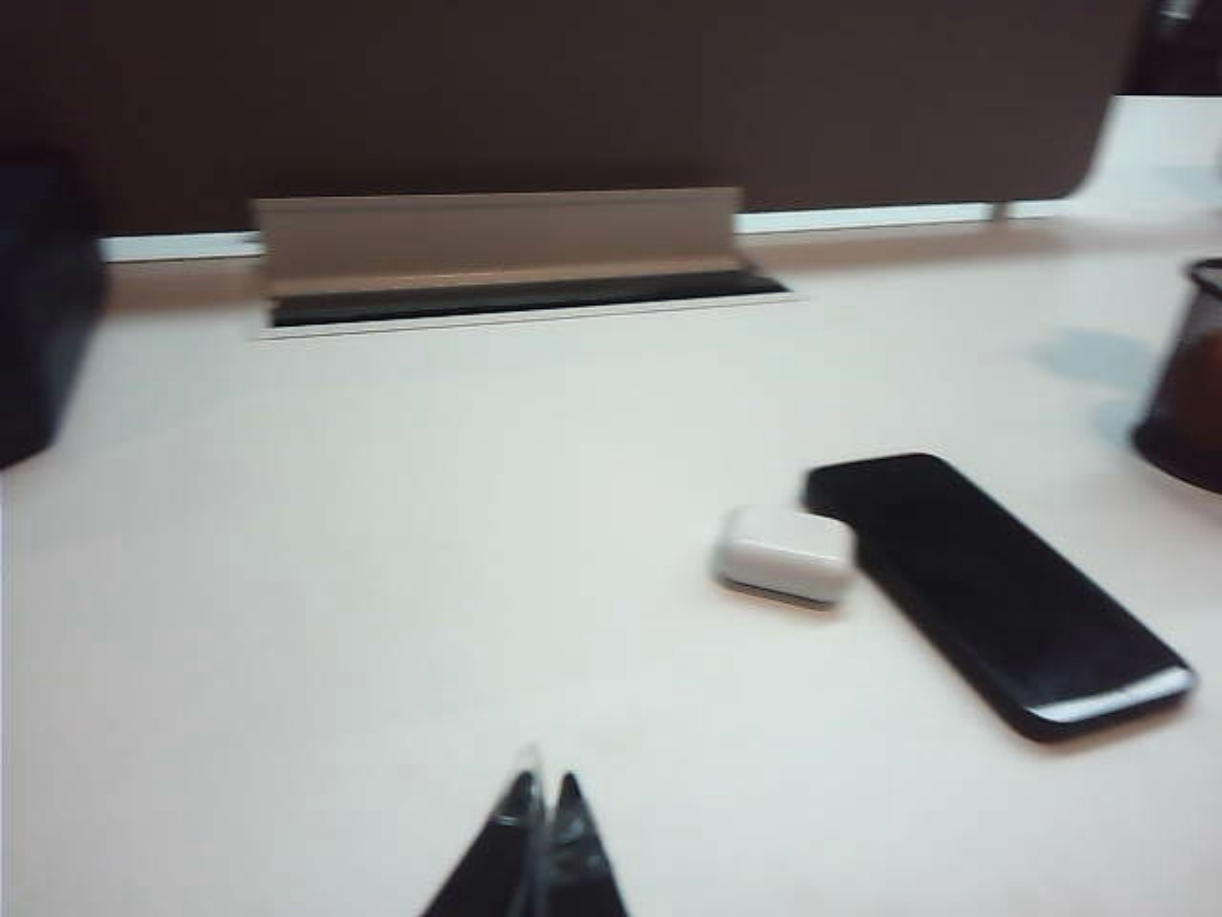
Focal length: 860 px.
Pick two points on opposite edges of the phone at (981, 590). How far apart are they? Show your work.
Actual span ≈ 16.3 cm
Endpoints: (840, 465), (1126, 718)
Span in pixels = √((1126 − 840)² + (718 − 465)²) = 382 px
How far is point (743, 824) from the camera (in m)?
0.263
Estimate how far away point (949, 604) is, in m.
0.341
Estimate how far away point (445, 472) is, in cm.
41.7
